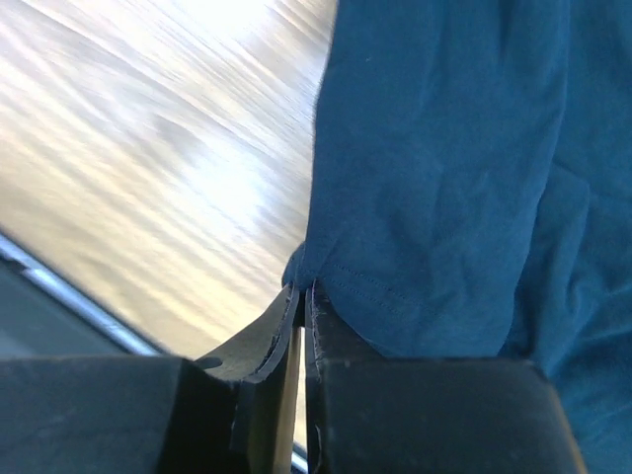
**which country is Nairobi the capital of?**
Nairobi is the capital of Kenya.

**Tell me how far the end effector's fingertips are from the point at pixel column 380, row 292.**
2.9 inches.

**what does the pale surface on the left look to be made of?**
wood, or a wood-look finish

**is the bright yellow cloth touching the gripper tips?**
it's dark blue, and yes

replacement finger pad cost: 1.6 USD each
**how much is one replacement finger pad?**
One replacement finger pad is 1.6 USD.

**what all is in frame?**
Dark blue cloth, black gripper fingers, a light wood-look surface and a dark area at the lower left.

